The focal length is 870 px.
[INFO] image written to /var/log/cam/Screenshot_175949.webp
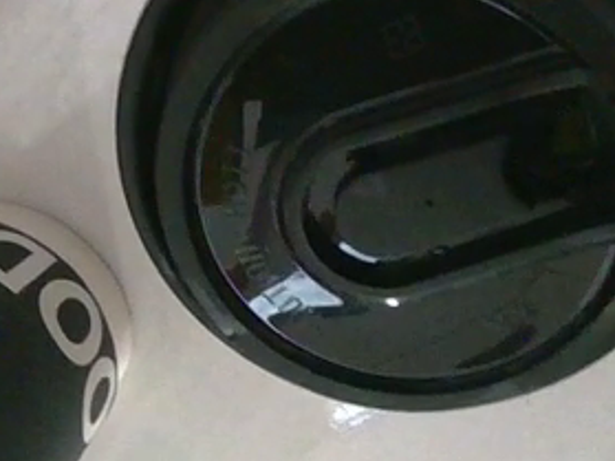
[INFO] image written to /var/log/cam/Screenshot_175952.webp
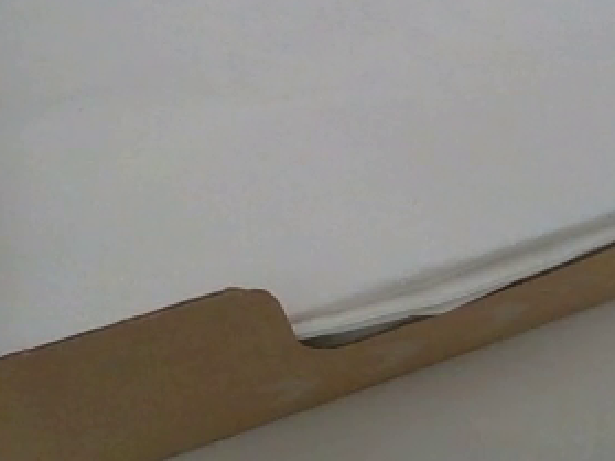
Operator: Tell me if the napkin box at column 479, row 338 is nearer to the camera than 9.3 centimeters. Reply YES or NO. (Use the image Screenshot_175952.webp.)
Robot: NO
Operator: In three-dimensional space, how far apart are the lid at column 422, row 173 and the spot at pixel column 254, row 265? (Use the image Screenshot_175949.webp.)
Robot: 2.8 centimeters
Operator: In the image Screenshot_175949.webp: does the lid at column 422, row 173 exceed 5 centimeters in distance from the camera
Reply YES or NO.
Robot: YES
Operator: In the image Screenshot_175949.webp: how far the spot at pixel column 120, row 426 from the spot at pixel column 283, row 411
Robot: 4.9 centimeters
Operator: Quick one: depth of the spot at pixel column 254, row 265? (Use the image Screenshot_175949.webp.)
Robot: 12.5 centimeters
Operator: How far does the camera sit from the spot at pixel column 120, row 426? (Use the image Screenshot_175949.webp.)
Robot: 23.7 centimeters
